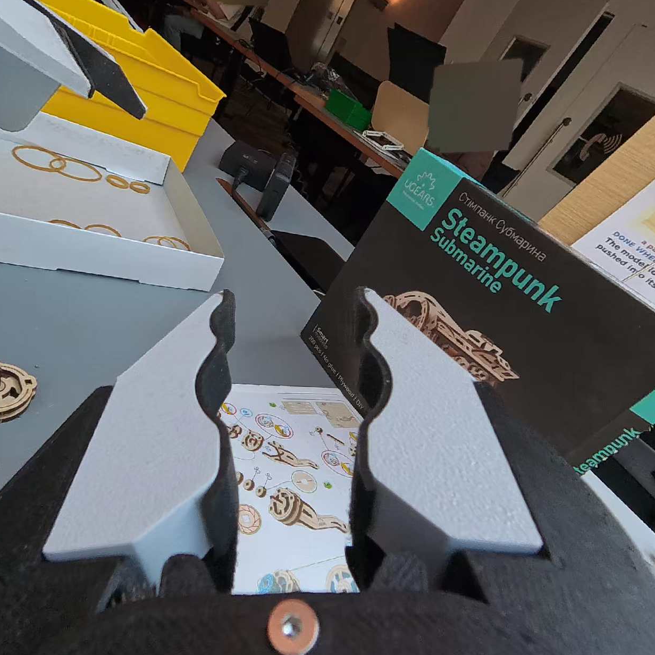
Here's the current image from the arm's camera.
Relative to the camera, point (x=326, y=470) sits at a depth of 24 cm.
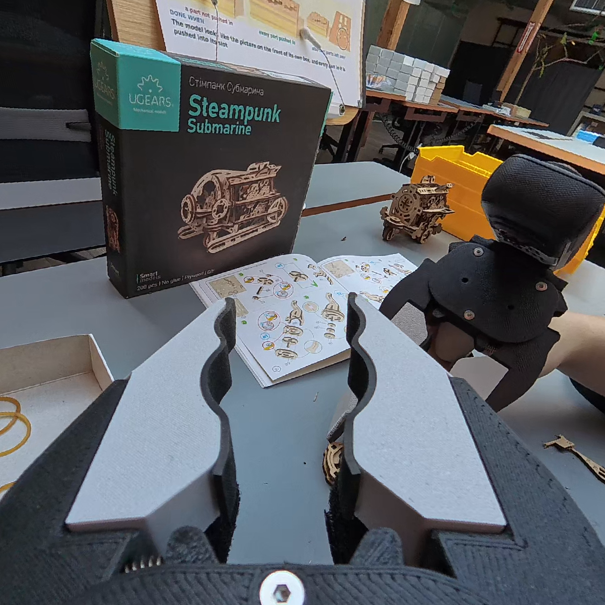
Relative to the camera, point (x=437, y=542) sits at a depth of 6 cm.
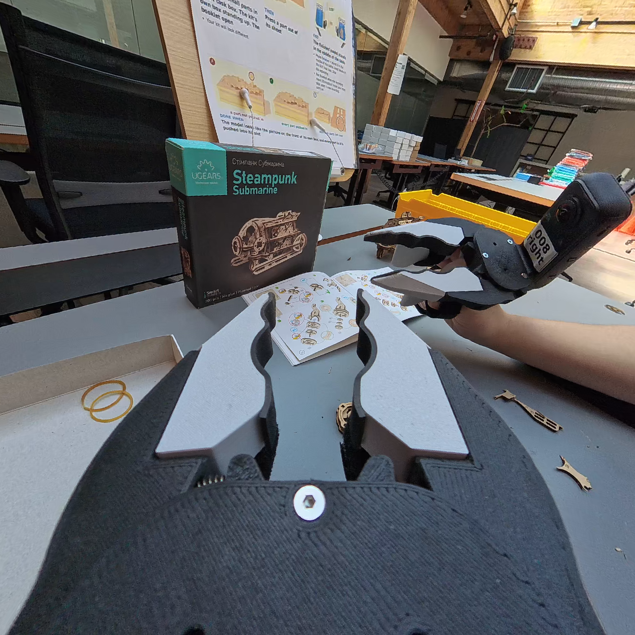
Relative to the camera, point (x=551, y=246) sits at a depth of 23 cm.
